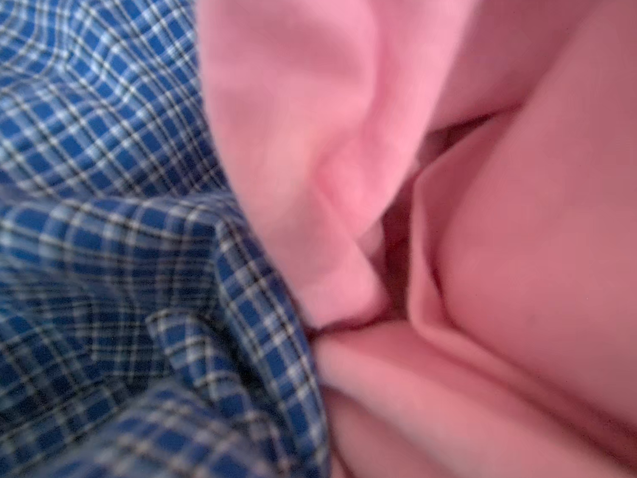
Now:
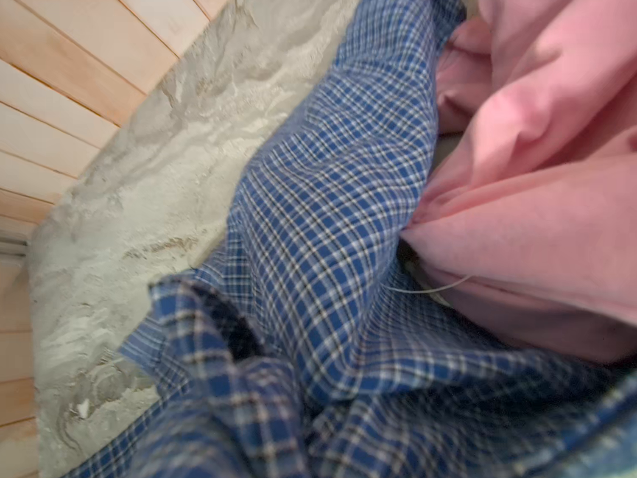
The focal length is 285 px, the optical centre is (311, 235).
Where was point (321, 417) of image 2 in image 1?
moved
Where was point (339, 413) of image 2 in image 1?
moved
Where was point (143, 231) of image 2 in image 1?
out of view
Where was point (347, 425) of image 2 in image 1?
moved
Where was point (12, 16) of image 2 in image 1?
out of view
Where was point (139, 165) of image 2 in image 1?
out of view
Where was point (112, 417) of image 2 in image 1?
out of view
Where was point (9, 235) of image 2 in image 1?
out of view
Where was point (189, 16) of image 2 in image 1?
out of view
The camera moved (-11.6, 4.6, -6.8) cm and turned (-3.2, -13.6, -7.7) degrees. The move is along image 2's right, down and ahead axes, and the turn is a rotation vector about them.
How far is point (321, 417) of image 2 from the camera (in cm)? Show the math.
In image 1: it moved, so can't triangulate
Depth by eye ≈ 7.7 cm
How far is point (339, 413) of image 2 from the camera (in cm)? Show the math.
In image 1: it moved, so can't triangulate
Depth by eye ≈ 7.9 cm
